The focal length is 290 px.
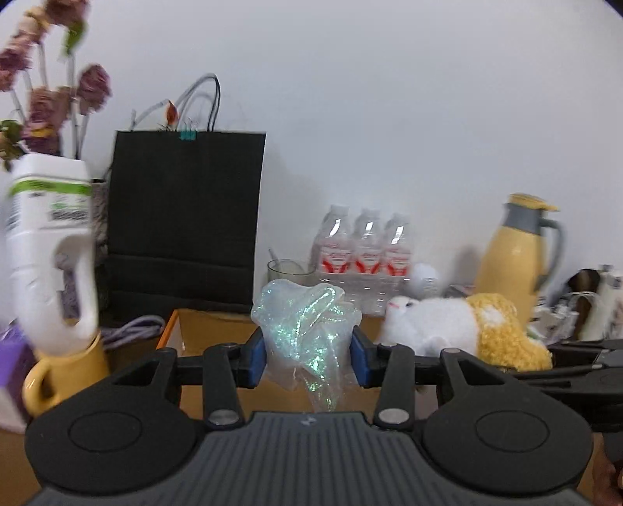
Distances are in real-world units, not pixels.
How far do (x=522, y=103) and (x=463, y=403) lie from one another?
31.96 inches

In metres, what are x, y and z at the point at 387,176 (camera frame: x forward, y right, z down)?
(0.535, 0.148, -0.163)

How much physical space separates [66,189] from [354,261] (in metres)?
0.462

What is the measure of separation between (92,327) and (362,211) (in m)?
0.472

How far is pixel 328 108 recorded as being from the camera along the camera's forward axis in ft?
1.568

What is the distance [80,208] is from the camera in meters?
0.245

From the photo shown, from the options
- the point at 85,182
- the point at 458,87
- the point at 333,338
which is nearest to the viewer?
the point at 333,338

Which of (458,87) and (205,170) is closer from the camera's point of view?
(205,170)

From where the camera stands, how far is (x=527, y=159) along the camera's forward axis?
56.4 centimetres

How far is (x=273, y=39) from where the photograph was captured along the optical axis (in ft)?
1.368

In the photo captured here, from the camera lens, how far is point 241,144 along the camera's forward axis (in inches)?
14.98

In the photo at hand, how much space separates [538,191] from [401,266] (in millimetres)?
492

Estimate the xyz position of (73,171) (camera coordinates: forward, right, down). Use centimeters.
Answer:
(23.6, -26.8, -10.1)

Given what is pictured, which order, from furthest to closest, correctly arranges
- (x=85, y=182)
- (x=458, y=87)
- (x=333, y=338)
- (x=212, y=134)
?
(x=458, y=87) → (x=212, y=134) → (x=85, y=182) → (x=333, y=338)

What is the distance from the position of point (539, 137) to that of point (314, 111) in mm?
620

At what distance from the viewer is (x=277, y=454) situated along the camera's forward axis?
0.047 m

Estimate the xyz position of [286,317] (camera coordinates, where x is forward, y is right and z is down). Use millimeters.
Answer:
(131, -11, 26)

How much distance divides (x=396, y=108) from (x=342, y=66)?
131mm

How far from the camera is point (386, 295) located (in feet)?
1.865

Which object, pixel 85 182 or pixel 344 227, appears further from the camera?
pixel 344 227

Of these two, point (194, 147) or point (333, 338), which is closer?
point (333, 338)

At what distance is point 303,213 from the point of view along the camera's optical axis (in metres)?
0.536

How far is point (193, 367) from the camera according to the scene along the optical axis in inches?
3.58
